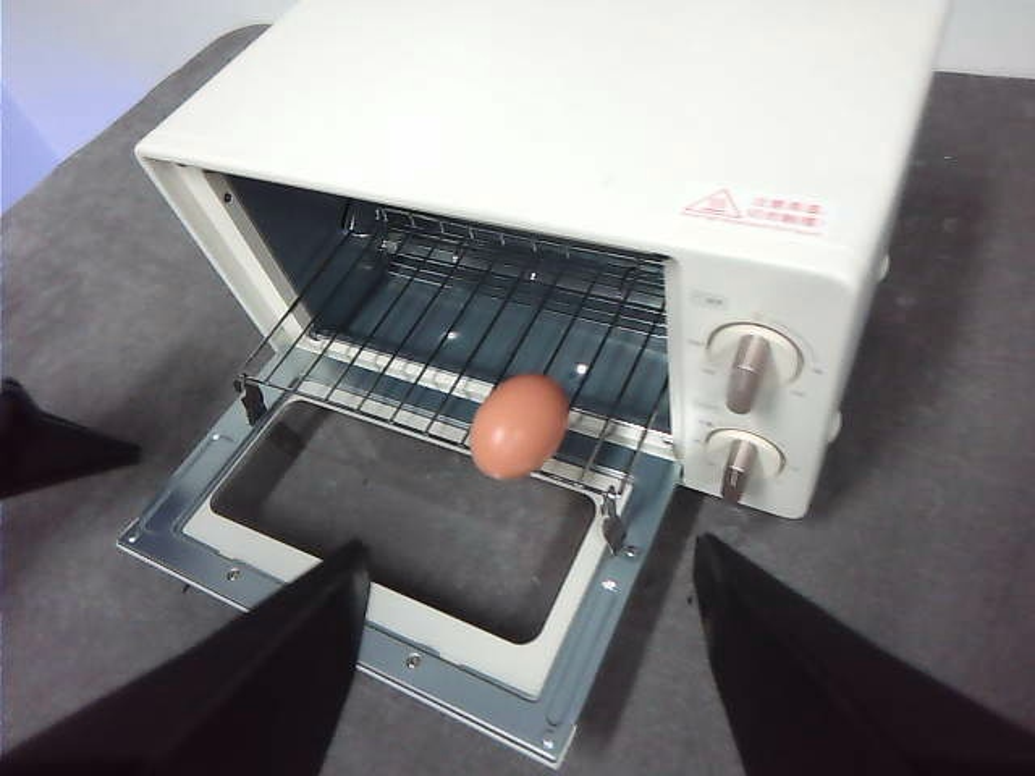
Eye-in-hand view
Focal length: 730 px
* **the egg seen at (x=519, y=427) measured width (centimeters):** 5.9
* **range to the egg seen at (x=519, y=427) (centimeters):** 35.7
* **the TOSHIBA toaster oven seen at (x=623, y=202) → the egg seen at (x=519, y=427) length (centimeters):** 12.4
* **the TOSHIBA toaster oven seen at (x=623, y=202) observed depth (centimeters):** 28.5
